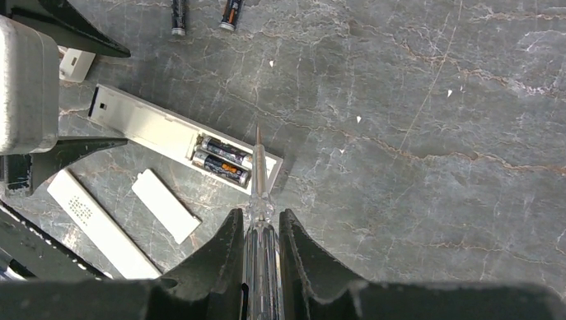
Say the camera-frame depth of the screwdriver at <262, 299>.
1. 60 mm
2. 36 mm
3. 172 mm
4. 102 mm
4. 102 mm
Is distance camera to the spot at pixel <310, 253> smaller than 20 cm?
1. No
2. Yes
2. Yes
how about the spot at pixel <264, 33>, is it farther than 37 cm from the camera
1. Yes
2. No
2. No
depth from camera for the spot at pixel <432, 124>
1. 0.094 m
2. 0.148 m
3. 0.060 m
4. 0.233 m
4. 0.233 m
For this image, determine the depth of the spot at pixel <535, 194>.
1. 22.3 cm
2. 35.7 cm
1. 22.3 cm
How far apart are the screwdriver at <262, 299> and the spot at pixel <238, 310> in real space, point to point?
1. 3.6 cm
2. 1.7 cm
2. 1.7 cm
